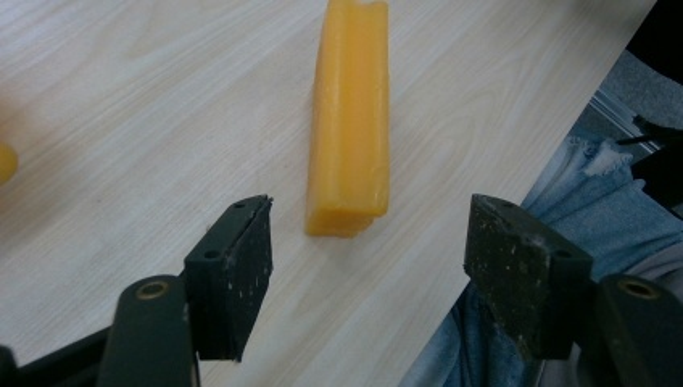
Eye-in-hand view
So how far is the orange block at x=348, y=121 from the surface at x=285, y=239?
A: 0.04 metres
B: 0.17 metres
C: 0.08 metres
C
need distance the surface at x=340, y=334 to the surface at x=450, y=121
A: 0.16 metres
B: 0.26 metres
A
Camera-wise, the orange block at x=348, y=121 or the surface at x=285, y=239, which is closer?
A: the orange block at x=348, y=121
B: the surface at x=285, y=239
A
At what distance from the camera does the surface at x=70, y=265 appear?
A: 0.17 metres
B: 0.05 metres
C: 0.09 metres
A
For this image, determine the depth of the surface at x=562, y=171.
A: 0.30 metres
B: 1.14 metres
C: 0.47 metres
D: 0.73 metres
A
What is the range offset of the surface at x=450, y=121 behind the surface at x=355, y=142?
A: 0.01 metres
B: 0.10 metres
C: 0.05 metres
D: 0.02 metres
B
What's the distance to the surface at x=340, y=334 from the camera position?
A: 0.38 metres
B: 0.19 metres
B
Would the surface at x=422, y=54 be more than 0.2 metres from the camera in this shot?
A: Yes
B: No
A
